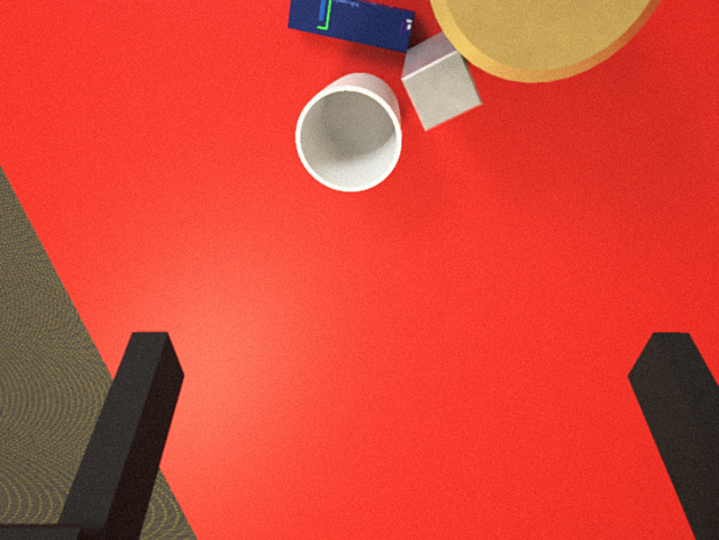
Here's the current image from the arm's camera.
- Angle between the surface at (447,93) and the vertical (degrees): 90
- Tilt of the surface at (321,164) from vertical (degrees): 2
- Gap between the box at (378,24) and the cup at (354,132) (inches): 0.6
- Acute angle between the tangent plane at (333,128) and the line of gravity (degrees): 89
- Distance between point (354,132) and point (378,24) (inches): 2.1
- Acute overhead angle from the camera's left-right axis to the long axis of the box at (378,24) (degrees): 10
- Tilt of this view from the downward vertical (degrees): 30
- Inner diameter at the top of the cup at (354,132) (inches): 1.7
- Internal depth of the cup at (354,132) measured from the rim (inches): 1.8
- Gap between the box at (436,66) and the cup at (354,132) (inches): 0.5
